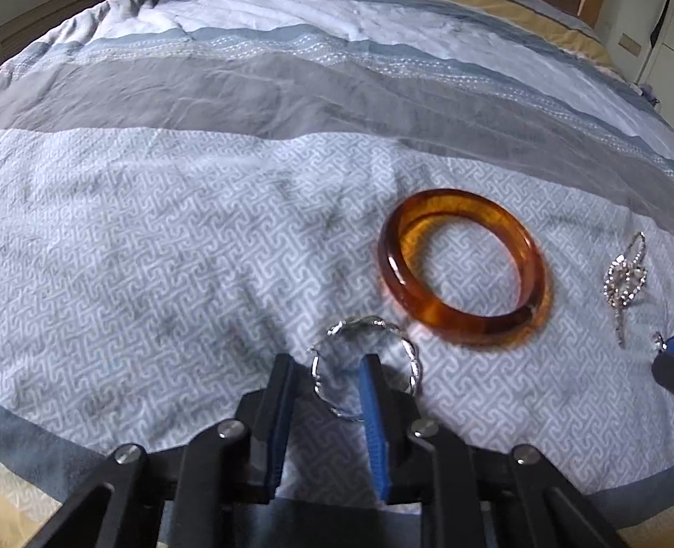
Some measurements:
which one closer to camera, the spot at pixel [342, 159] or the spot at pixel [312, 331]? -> spot at pixel [312, 331]
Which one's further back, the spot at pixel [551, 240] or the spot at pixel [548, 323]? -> spot at pixel [551, 240]
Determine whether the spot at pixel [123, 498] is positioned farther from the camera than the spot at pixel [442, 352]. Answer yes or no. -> no
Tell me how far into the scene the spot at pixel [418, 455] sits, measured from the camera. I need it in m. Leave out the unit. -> 0.072
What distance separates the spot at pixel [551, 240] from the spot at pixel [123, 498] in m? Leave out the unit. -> 0.202
